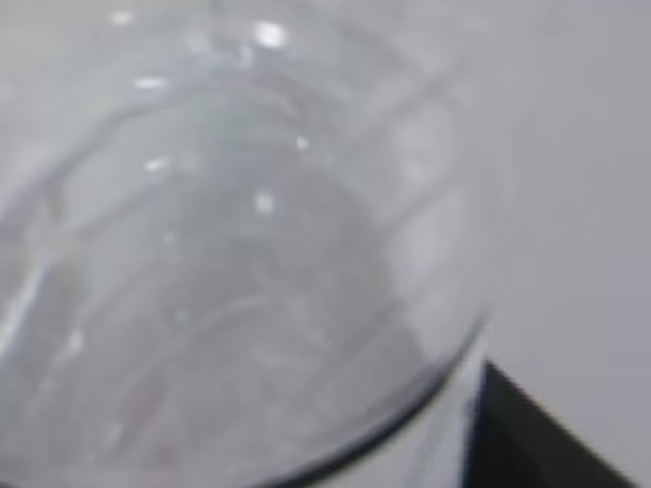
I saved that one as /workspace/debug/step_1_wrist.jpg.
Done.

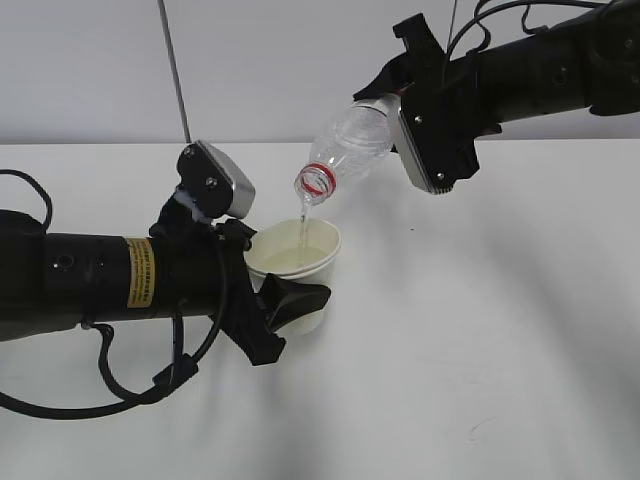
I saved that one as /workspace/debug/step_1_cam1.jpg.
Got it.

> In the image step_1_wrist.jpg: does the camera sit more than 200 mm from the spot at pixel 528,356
yes
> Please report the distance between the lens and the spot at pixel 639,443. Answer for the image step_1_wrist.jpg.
405 mm
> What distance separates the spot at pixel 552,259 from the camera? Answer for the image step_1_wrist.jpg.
422 mm
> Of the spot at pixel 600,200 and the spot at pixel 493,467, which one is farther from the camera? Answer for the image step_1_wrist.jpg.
the spot at pixel 600,200
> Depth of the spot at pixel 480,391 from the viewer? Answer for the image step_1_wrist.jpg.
105 mm
